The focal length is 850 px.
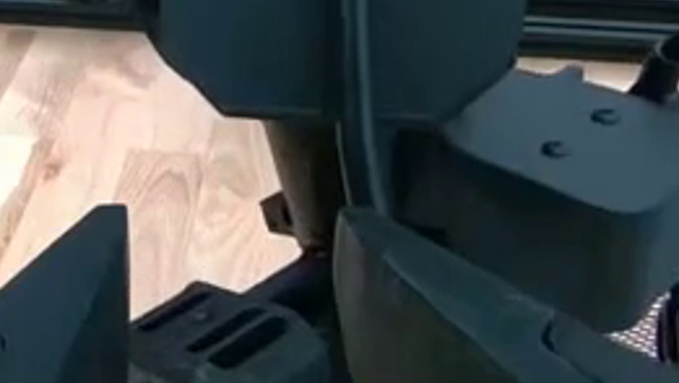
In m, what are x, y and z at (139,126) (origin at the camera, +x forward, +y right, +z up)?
(0.504, -0.122, 0.039)

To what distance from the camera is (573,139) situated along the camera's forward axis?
0.612 feet

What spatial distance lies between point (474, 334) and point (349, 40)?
2.76 inches

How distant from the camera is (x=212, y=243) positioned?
44.0cm

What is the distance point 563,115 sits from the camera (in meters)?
0.194

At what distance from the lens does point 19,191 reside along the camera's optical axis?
1.478ft

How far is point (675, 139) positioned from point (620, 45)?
42.5cm

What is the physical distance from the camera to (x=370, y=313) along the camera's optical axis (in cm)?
9.7

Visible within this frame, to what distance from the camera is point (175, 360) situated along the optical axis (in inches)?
7.31

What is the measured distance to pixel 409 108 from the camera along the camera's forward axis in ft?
0.466

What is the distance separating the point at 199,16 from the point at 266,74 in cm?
1.5

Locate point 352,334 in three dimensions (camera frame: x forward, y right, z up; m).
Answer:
(0.103, 0.001, -0.016)

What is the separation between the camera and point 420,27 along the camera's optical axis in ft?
0.454

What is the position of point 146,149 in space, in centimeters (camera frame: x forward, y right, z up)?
(48.8, -11.4, 2.4)

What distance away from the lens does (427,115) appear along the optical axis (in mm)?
143

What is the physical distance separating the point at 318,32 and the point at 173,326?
0.294 ft

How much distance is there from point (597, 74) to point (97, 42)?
0.331m

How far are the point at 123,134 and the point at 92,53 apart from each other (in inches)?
3.69
